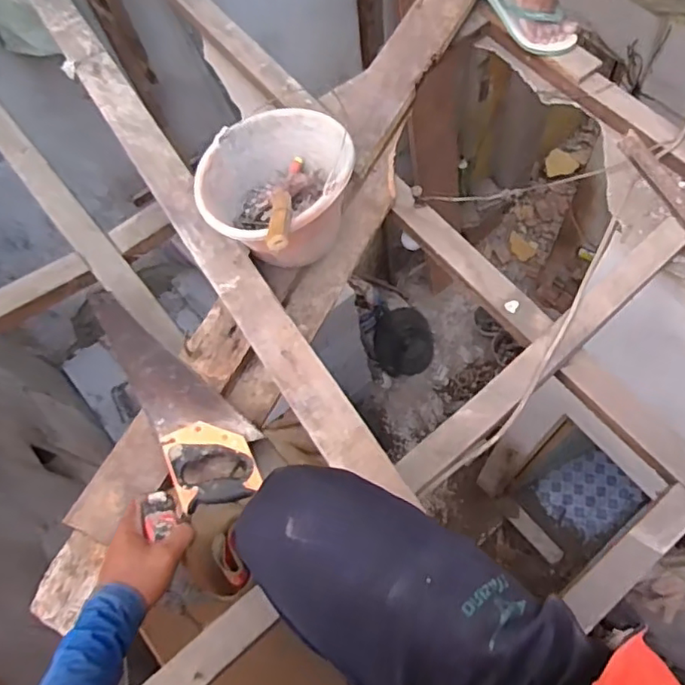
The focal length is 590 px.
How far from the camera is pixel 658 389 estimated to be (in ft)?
4.087

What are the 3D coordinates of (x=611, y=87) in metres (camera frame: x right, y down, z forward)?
(0.563, -0.534, 1.177)

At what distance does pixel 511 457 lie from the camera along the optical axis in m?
2.637

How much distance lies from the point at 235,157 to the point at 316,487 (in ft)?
2.081

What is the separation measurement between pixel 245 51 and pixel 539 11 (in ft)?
2.046

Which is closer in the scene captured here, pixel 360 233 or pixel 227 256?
pixel 227 256

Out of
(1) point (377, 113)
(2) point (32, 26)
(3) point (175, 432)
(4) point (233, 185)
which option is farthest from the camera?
(2) point (32, 26)

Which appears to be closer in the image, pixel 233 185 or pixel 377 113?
pixel 233 185

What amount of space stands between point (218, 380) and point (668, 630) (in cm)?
204.4

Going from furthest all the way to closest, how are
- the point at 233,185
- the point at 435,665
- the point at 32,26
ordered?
the point at 32,26, the point at 233,185, the point at 435,665

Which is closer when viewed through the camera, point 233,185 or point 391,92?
point 233,185

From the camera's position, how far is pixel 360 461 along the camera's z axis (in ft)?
2.492

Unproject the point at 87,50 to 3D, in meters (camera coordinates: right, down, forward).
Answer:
(-0.481, -0.557, 1.178)

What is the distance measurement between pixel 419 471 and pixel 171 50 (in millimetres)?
1657

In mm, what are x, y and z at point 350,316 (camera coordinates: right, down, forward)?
(47, -127, 2917)

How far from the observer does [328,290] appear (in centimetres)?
103.1

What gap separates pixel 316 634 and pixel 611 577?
1.738 ft

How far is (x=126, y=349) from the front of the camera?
94.0 centimetres

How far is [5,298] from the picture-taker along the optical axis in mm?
1083

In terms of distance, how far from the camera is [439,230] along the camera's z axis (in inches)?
43.10

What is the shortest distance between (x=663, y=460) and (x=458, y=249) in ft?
1.644

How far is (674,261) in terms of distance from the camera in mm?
1043

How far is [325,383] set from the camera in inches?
32.16
